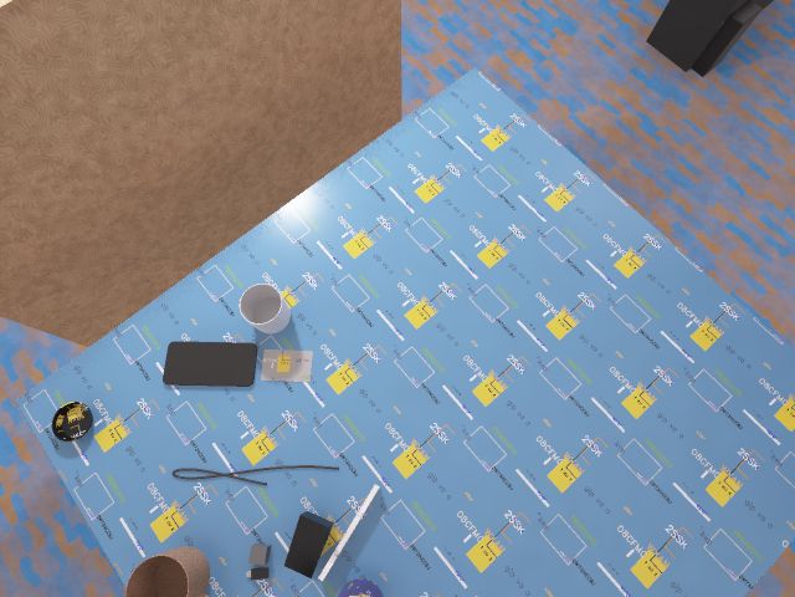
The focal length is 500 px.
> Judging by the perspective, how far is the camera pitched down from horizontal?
roughly 72°
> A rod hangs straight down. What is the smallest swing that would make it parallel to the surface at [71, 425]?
roughly 90°
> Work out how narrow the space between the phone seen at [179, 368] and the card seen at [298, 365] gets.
roughly 11 millimetres
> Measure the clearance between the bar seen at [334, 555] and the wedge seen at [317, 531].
roughly 11 millimetres
